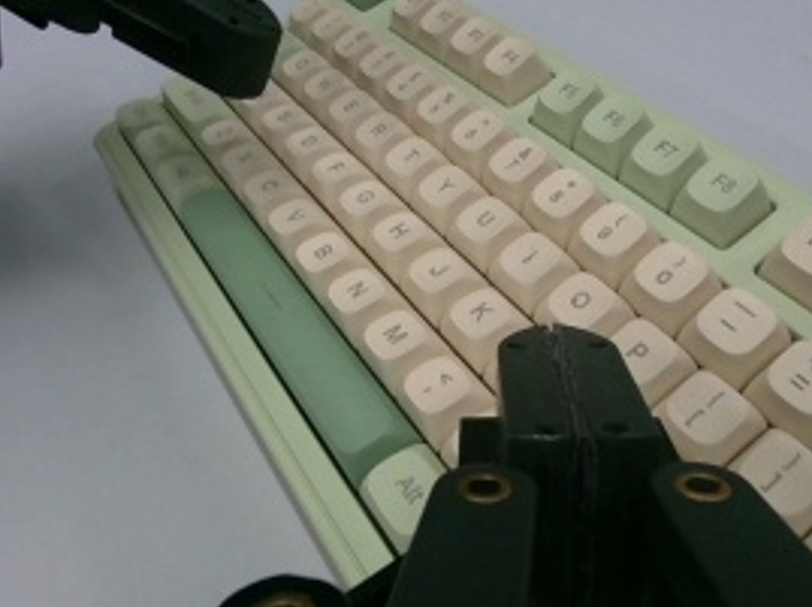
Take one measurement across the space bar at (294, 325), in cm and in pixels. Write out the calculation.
Real span ~ 1.7 cm
Edge pixels: (262, 348), (319, 309)
Apparent span = sqrt((319 - 262)**2 + (348 - 309)**2) = 69 px
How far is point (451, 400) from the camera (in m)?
0.143
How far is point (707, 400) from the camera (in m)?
0.132
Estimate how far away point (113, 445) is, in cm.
18.6
